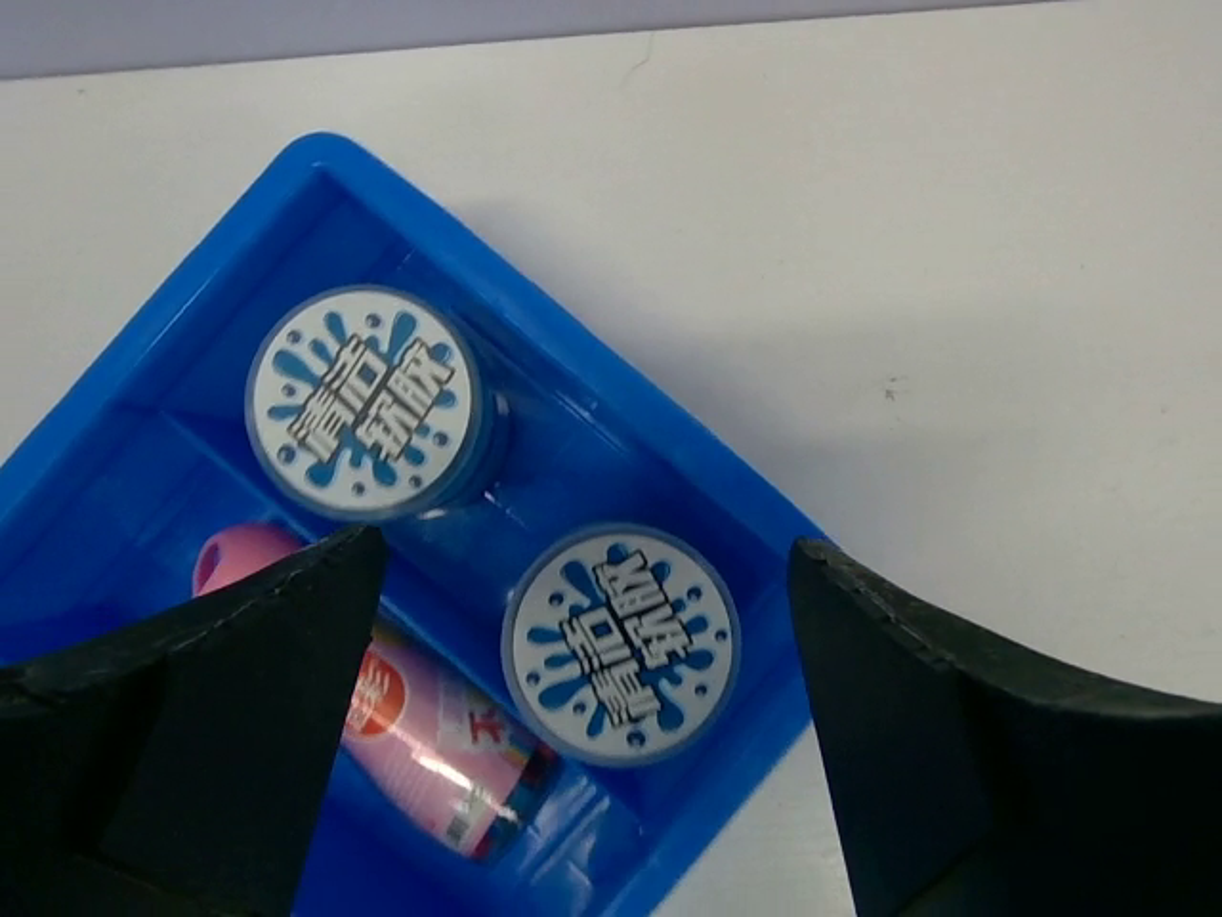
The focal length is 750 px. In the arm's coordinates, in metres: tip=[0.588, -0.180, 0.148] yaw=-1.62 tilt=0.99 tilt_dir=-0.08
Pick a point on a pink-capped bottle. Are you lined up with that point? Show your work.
Pink-capped bottle: pixel (440, 736)
Where the gripper would land if lowered straight down: (581, 548)
Offset right in the image: about -0.041 m
Offset up in the image: about -0.055 m
Image right, in the arm's axes = (cos(yaw), sin(yaw)) = (cos(-1.62), sin(-1.62)) = (-0.049, -0.999)
Image up, in the arm's axes = (-sin(yaw), cos(yaw)) = (0.999, -0.049)
Move = offset right * image right + offset up * image up = -0.041 * (-0.049, -0.999) + (-0.055) * (0.999, -0.049) = (-0.053, 0.044) m
Goal = tip + move = (0.588, -0.180) + (-0.053, 0.044) = (0.535, -0.136) m
Distance to move = sqrt((-0.053)^2 + 0.044^2) = 0.069 m
Lined up (within 0.02 m)? 0.069 >= 0.02, so no
